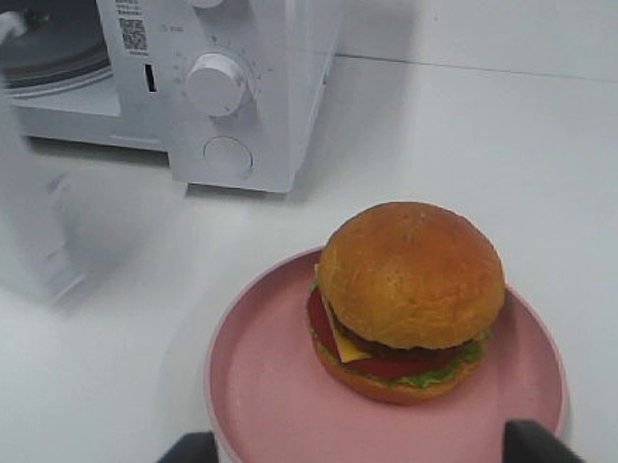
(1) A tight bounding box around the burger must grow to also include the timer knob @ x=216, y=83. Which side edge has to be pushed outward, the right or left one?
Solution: left
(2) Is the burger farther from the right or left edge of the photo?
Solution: left
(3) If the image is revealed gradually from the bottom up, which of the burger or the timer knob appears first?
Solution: the burger
